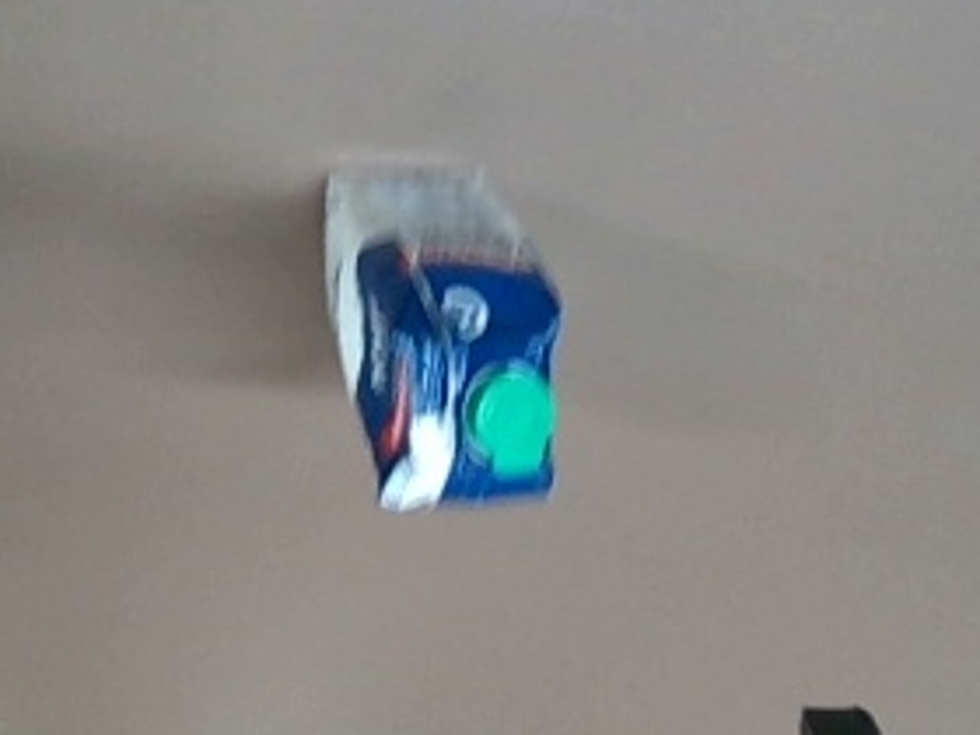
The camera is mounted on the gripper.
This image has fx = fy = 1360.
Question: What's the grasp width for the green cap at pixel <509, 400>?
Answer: Just about 1.2 inches.

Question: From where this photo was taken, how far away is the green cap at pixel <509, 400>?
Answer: Roughly 18.5 inches.

